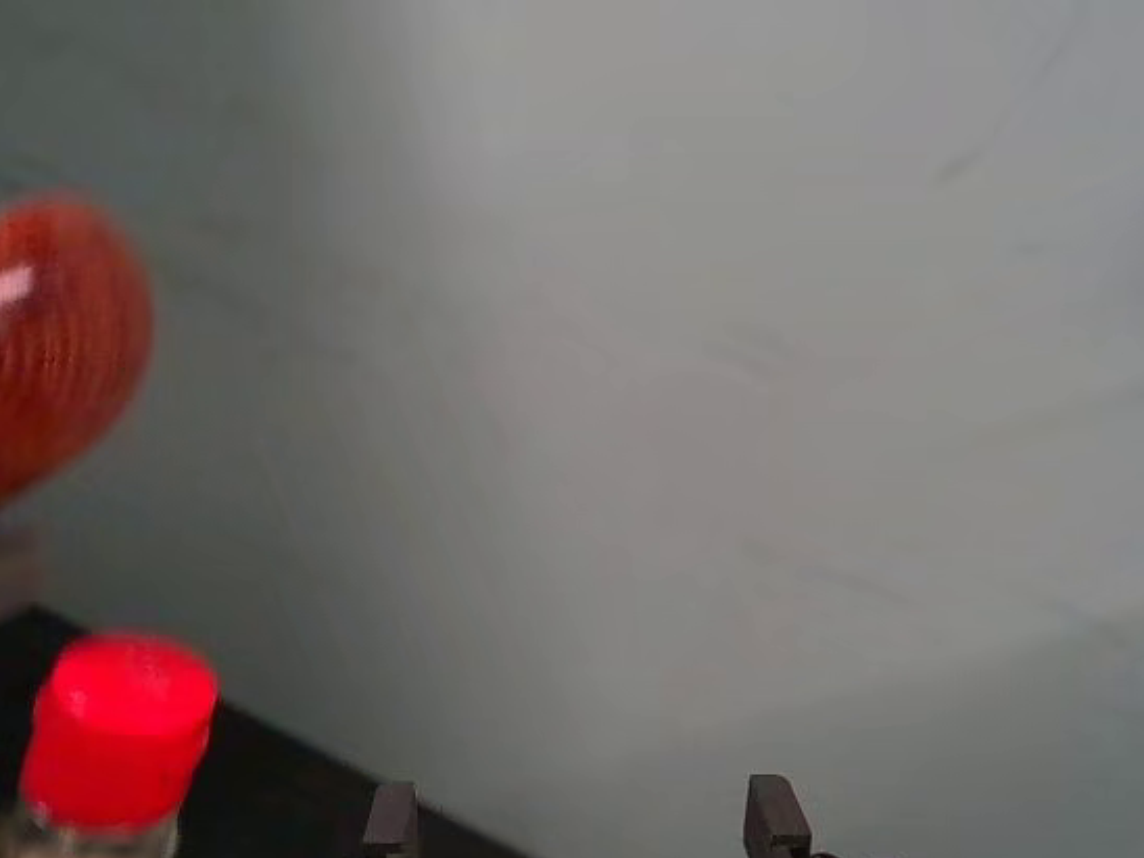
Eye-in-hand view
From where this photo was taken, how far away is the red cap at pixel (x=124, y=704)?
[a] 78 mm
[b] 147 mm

[b] 147 mm

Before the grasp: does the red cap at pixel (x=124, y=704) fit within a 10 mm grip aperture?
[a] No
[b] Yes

[a] No

